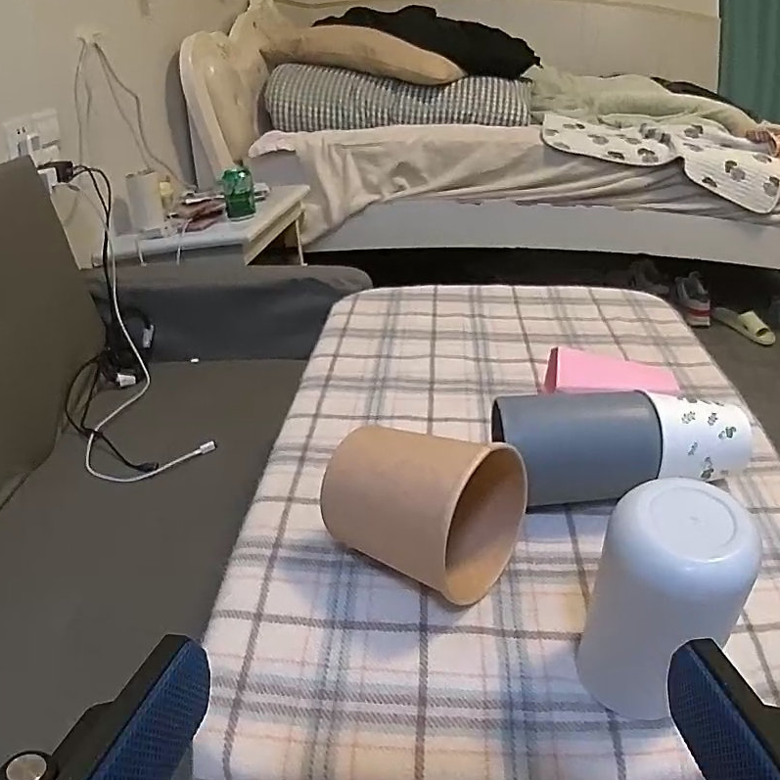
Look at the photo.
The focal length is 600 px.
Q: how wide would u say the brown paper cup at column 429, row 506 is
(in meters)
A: 0.074
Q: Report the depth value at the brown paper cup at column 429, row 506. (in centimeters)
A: 28.8
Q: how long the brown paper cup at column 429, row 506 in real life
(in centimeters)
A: 11.7
